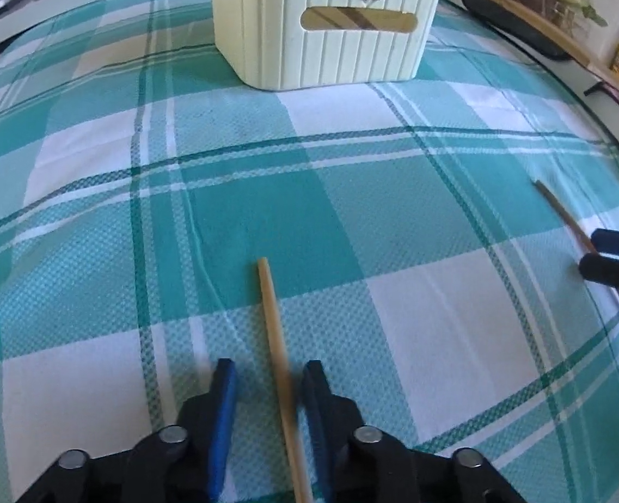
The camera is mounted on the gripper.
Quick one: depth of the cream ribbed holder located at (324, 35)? 0.198 metres
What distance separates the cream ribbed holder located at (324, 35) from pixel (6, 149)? 0.256 metres
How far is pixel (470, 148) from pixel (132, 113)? 0.242 metres
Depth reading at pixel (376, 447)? 0.070 metres
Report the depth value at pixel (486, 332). 0.143 metres
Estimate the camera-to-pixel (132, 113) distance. 0.201 metres
